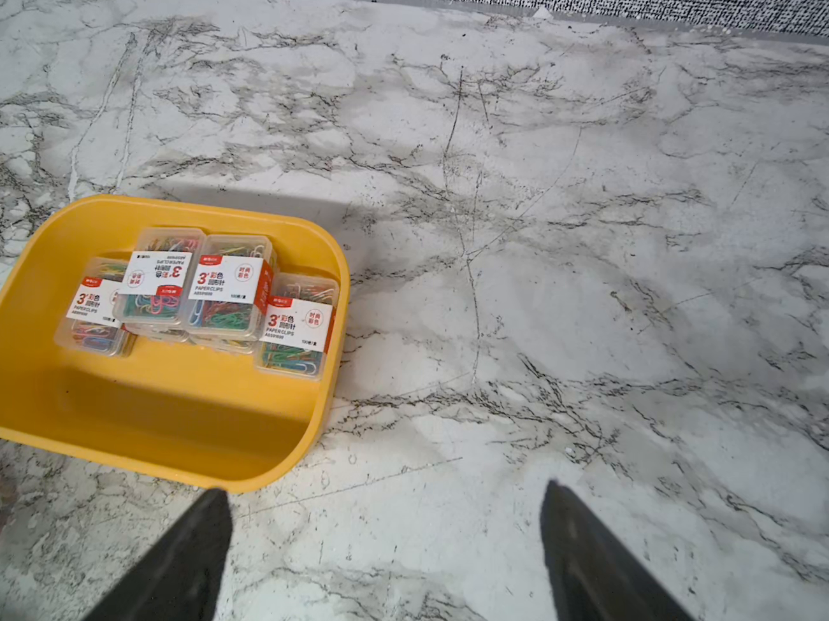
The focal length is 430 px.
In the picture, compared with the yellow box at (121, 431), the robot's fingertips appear lower.
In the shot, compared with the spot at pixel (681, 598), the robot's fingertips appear higher.
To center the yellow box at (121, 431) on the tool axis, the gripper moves 19.7 cm to the left and 15.1 cm down.
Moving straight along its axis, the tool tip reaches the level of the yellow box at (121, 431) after 16.9 cm.
